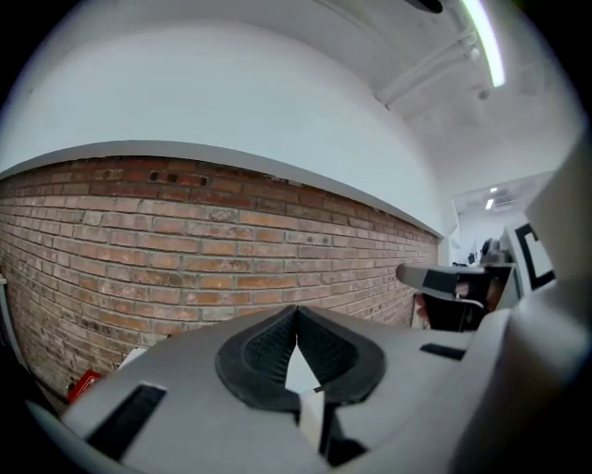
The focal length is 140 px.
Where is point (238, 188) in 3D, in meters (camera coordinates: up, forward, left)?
(0.189, 0.497, 0.221)

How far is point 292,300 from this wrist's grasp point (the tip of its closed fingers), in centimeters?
48.5

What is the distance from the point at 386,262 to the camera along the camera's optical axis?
88.7 centimetres

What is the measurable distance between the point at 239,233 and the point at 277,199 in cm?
20.8

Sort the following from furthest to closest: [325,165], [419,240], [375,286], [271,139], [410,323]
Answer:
[419,240] > [410,323] > [375,286] > [325,165] > [271,139]

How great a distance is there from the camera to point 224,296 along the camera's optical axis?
437 mm

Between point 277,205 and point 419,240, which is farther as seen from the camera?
point 419,240

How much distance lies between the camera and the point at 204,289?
412 mm

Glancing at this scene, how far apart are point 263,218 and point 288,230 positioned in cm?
11.3

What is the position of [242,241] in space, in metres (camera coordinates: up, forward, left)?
(-0.013, 0.489, 0.193)

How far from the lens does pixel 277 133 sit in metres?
0.43

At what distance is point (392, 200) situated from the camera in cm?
74.2

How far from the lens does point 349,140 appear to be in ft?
2.00

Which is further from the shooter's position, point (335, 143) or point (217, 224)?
point (335, 143)

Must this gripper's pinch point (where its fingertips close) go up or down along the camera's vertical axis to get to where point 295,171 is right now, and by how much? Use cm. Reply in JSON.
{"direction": "up", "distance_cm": 29.6}

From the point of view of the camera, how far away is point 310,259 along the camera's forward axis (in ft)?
1.99

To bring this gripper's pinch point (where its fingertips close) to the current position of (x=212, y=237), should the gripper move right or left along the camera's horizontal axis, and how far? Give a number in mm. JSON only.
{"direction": "left", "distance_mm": 298}

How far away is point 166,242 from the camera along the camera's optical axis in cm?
37.1

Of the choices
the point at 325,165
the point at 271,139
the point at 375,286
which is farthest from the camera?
the point at 375,286

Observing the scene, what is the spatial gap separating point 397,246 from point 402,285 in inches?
14.15

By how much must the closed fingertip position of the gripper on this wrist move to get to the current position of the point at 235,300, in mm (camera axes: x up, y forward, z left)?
(-171, 342, 224)

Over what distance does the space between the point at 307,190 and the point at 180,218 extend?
53.1cm

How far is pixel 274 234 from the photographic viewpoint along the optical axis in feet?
1.79

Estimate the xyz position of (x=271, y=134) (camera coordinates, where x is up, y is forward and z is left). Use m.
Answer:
(0.358, 0.418, 0.085)

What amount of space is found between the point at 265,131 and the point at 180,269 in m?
0.55

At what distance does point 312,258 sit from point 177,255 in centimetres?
52.2

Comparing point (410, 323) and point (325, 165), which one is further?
point (410, 323)
